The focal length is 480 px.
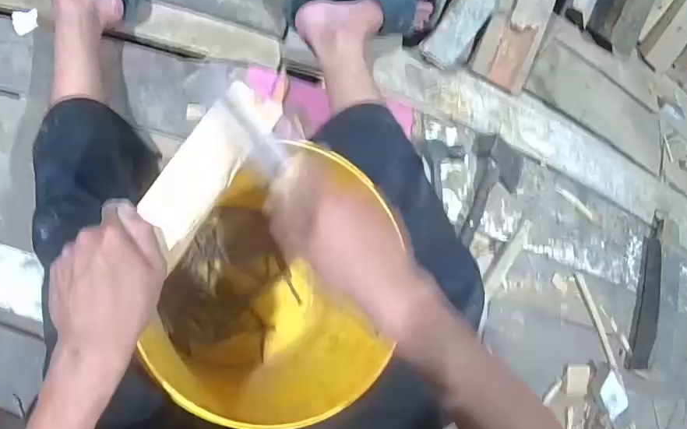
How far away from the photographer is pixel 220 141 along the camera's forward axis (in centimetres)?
37.2

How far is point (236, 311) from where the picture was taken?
622 mm

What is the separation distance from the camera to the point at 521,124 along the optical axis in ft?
2.954

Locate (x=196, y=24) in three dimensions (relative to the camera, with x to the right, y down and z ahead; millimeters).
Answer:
(-217, -306, 694)

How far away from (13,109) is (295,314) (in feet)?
1.679

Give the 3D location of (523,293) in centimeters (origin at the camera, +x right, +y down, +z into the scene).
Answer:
(33.9, 13.4, 83.2)

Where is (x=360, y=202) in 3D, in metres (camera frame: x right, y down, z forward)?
(0.013, -0.008, 0.353)

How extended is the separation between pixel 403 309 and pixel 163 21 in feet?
1.965

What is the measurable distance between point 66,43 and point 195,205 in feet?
1.202

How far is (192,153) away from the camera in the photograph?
1.190 ft

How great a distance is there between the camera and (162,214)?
1.144 feet

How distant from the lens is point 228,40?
0.702 m

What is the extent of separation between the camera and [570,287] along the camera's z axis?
880mm

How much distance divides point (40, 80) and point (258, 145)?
1.536ft

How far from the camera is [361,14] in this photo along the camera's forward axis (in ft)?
2.225

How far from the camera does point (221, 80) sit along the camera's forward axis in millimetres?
691
